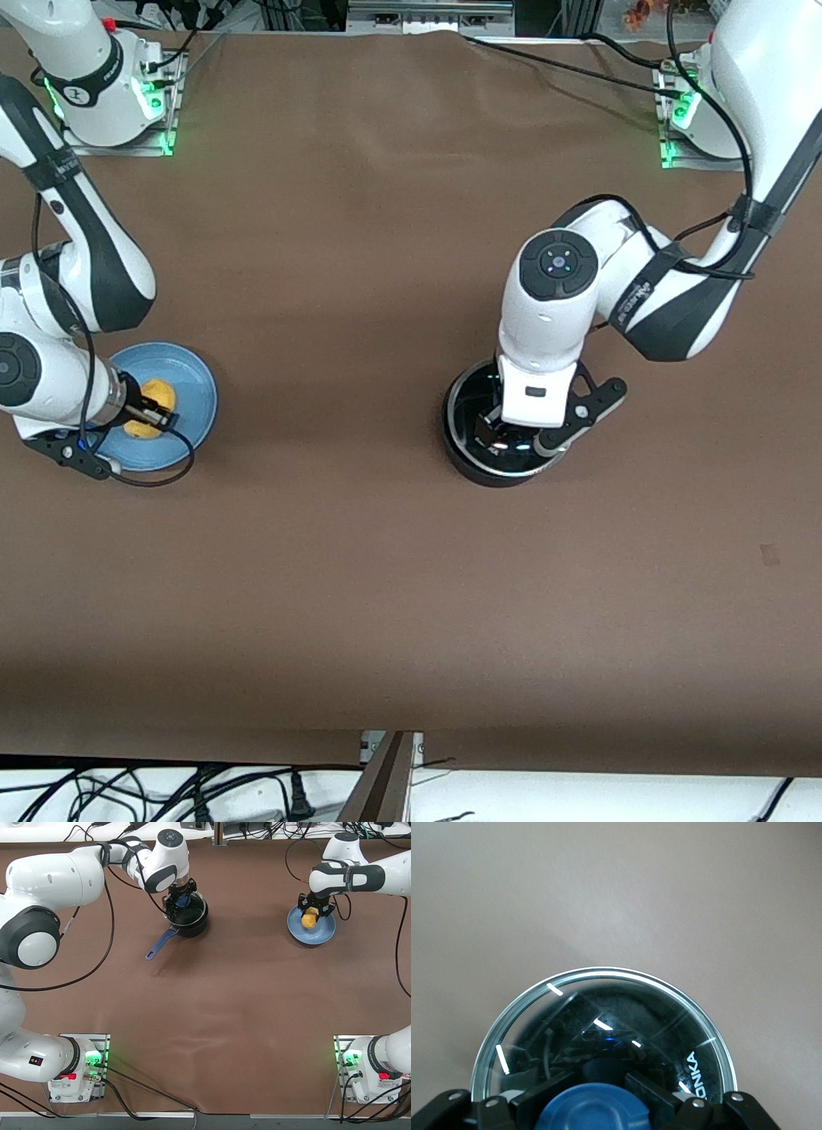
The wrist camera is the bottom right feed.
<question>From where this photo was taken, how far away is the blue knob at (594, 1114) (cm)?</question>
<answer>Approximately 12.6 cm.</answer>
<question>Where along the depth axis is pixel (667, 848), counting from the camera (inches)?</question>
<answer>Somewhere near 10.4 in.</answer>
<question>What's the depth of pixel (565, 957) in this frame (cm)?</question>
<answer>Approximately 26.4 cm.</answer>
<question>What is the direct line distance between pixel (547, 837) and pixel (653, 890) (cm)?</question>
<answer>It comes to 12.6 cm.</answer>
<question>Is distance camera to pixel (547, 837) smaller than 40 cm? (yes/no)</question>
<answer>Yes.</answer>
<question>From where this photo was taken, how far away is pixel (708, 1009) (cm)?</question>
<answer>Maybe 26.7 cm.</answer>
